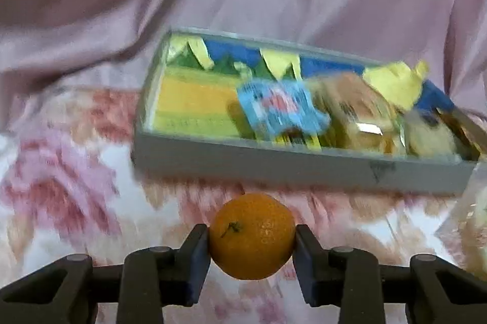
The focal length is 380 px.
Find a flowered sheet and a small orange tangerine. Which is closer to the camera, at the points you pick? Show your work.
Flowered sheet: pixel (54, 190), depth ≈ 25.9 cm
Small orange tangerine: pixel (251, 242), depth ≈ 13.5 cm
Compare the depths: 13.5 < 25.9
Closer to the camera: small orange tangerine
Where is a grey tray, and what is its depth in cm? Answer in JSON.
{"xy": [298, 166], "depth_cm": 26.8}
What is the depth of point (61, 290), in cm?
7.4
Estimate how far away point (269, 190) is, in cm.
30.3
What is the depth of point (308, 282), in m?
0.108
